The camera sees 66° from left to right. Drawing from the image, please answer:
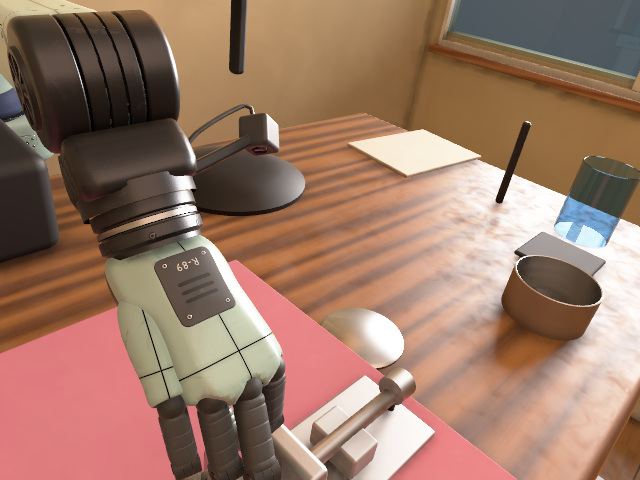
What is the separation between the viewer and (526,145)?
241.7cm

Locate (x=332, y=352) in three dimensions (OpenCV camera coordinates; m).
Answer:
(0.014, 0.122, 0.532)

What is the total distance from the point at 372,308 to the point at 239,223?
256mm

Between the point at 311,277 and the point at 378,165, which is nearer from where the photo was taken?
the point at 311,277

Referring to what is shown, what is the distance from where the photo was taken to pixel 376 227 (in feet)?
2.61

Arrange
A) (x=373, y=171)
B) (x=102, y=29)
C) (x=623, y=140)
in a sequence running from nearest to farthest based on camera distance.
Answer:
(x=102, y=29)
(x=373, y=171)
(x=623, y=140)

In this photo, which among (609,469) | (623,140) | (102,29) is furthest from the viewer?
(623,140)

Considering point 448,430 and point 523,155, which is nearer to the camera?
point 448,430

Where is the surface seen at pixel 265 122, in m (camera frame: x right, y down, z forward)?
(-0.038, -0.081, 0.338)

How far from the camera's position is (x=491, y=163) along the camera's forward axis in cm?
257.4

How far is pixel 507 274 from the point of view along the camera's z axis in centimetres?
72.8

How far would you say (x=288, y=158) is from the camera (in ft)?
3.24

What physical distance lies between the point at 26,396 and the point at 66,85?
320 millimetres

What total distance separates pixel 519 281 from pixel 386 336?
0.19 metres

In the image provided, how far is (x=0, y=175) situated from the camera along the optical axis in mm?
544

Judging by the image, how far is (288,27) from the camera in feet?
6.34

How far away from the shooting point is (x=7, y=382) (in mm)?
446

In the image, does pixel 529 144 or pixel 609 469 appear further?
pixel 529 144

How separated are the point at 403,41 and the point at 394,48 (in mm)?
72

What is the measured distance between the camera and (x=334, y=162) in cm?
100.0

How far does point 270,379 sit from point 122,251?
0.353 feet

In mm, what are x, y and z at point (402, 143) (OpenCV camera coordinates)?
(189, -222, 1126)

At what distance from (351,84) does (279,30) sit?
1.806 feet
